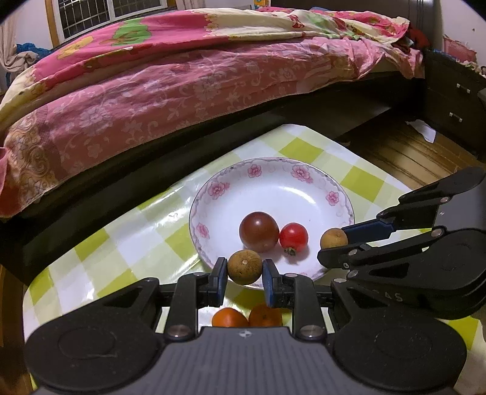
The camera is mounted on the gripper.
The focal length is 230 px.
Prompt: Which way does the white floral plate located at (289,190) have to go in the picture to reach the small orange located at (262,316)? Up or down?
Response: down

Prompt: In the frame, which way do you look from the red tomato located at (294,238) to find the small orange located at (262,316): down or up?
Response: down

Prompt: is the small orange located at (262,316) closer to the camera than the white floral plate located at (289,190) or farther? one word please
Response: closer

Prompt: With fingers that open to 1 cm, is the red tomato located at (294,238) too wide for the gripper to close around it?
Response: yes

